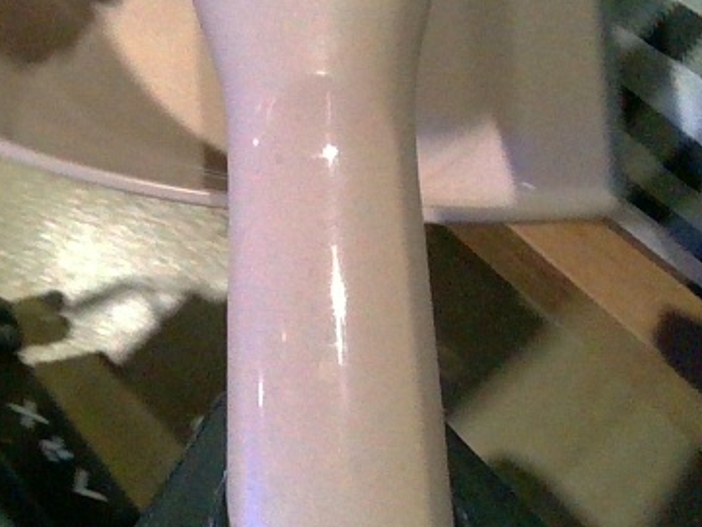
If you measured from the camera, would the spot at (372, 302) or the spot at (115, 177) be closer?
Of the two, the spot at (372, 302) and the spot at (115, 177), the one nearest the camera is the spot at (372, 302).
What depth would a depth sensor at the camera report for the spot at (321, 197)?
The distance from the camera to the spot at (321, 197) is 0.086 m.
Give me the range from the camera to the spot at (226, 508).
The scene depth at the spot at (226, 508) is 0.077 m.
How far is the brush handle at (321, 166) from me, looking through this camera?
The brush handle at (321, 166) is at a depth of 0.087 m.
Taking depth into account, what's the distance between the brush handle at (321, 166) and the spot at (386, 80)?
The 3D distance between the brush handle at (321, 166) and the spot at (386, 80) comes to 0.014 m.
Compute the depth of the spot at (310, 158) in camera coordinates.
The distance from the camera to the spot at (310, 158) is 0.087 m.
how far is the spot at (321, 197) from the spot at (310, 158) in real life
The vector from the spot at (310, 158) to the spot at (321, 197) has a length of 0.005 m.
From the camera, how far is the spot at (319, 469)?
Along the camera's viewing axis, the spot at (319, 469) is 0.076 m out.
